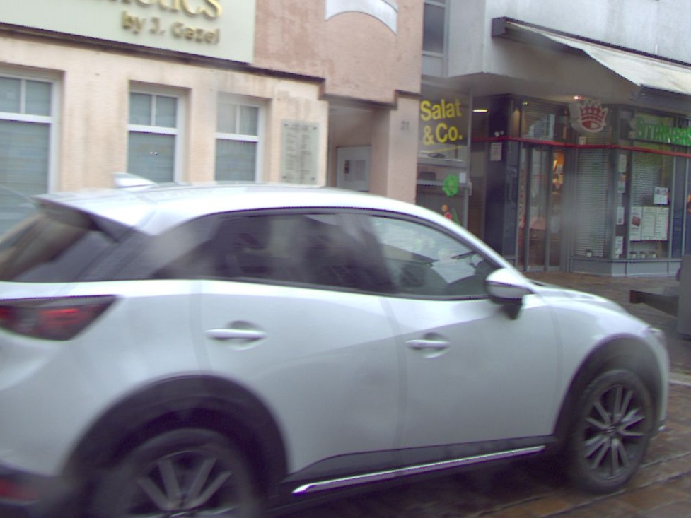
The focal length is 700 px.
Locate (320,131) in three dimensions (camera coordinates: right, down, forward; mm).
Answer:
(-336, -1608, 9056)

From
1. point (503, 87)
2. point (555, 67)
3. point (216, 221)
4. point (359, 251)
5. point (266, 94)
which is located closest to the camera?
point (216, 221)

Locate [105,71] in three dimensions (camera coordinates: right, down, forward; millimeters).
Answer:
(-2569, -1936, 7102)

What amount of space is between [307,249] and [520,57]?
28.1 feet

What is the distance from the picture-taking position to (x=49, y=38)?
6653mm

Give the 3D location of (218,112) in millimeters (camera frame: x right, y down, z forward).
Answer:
(-1553, -1719, 8269)

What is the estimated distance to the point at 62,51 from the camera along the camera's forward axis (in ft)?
22.2

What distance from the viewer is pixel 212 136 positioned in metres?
8.21

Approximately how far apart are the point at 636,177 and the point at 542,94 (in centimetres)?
286

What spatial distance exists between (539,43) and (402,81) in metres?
2.50

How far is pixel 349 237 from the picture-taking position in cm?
313

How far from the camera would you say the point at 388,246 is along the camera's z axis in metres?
3.31

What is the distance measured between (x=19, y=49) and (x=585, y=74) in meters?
8.90

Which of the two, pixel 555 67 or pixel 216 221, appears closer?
pixel 216 221

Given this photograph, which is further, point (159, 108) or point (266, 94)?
point (266, 94)

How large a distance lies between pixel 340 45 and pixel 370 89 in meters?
0.75

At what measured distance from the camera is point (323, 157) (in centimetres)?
1080

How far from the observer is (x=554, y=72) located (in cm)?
1125

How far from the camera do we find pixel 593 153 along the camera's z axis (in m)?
13.5

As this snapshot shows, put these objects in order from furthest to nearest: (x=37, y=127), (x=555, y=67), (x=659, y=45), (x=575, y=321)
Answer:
(x=659, y=45)
(x=555, y=67)
(x=37, y=127)
(x=575, y=321)

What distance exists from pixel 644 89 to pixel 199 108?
5259 millimetres

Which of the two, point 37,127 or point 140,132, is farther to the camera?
point 140,132

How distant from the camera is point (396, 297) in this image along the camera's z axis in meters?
3.16
